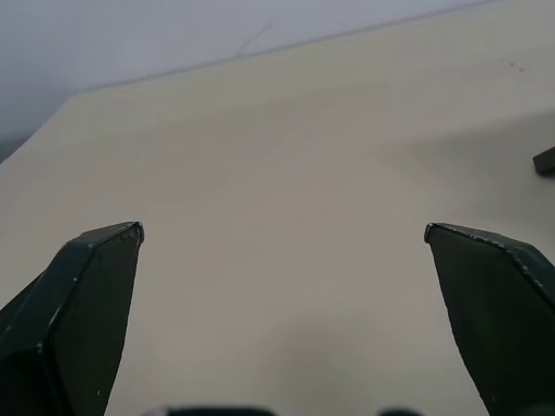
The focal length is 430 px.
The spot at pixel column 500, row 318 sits eight centimetres from the camera.
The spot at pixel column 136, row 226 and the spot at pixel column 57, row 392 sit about five centimetres from each other.
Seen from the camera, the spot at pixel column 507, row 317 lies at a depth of eight centimetres.
